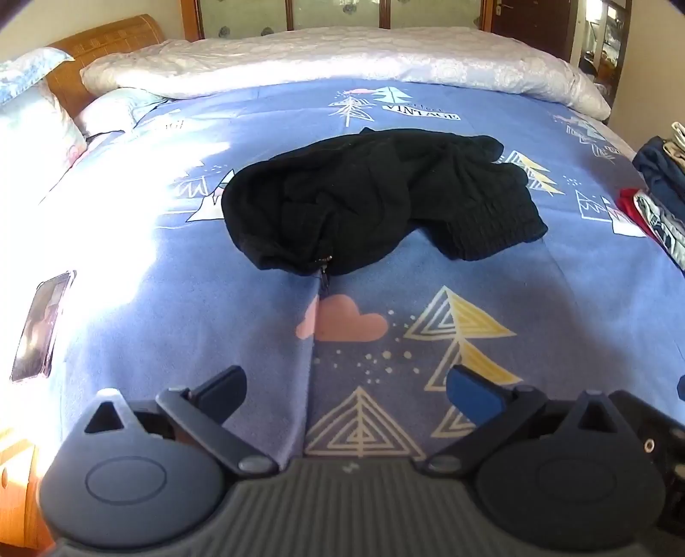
distance camera to the spot at pixel <558, 112>: 27 inches
distance camera to the spot at pixel <591, 257>: 12 inches
distance camera to the spot at pixel <428, 141>: 11 inches
distance camera to the spot at pixel <407, 299>: 11 inches
distance camera to the spot at pixel <257, 65>: 29 inches
